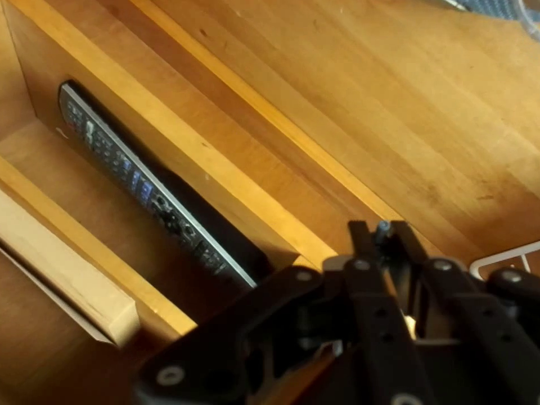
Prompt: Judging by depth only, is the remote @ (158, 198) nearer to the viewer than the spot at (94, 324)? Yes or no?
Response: No

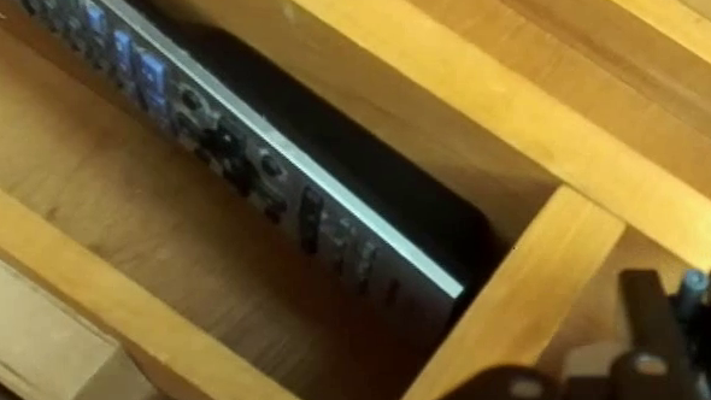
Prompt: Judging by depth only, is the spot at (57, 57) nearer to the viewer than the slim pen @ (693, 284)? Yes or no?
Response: No

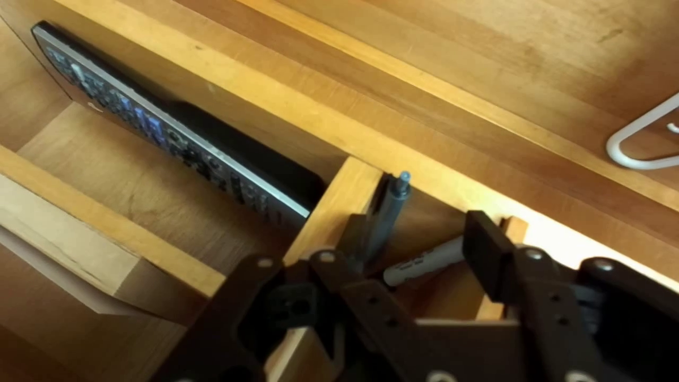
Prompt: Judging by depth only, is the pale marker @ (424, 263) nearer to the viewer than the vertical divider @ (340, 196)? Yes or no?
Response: No

